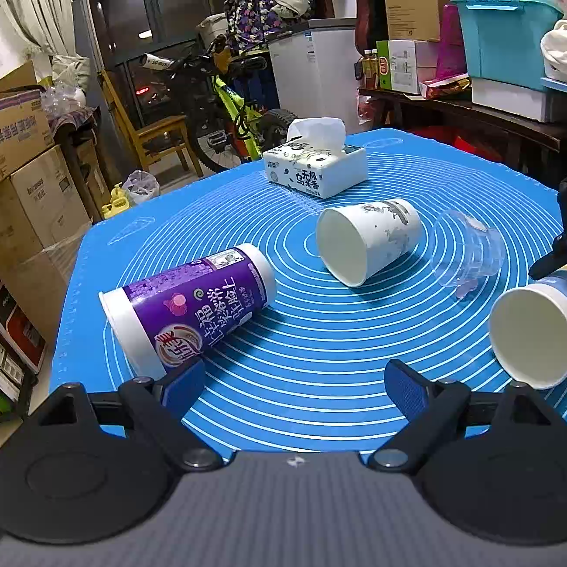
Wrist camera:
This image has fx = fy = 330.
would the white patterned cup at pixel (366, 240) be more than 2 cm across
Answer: Yes.
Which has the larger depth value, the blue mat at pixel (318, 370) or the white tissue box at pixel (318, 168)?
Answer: The white tissue box.
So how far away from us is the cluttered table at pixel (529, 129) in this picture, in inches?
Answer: 23.2 in.
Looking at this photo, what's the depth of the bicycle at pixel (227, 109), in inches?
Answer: 49.9 in.
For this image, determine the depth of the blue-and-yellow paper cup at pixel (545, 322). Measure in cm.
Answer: 14.0 cm.
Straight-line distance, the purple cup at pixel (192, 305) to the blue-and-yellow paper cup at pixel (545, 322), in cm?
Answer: 21.8 cm.
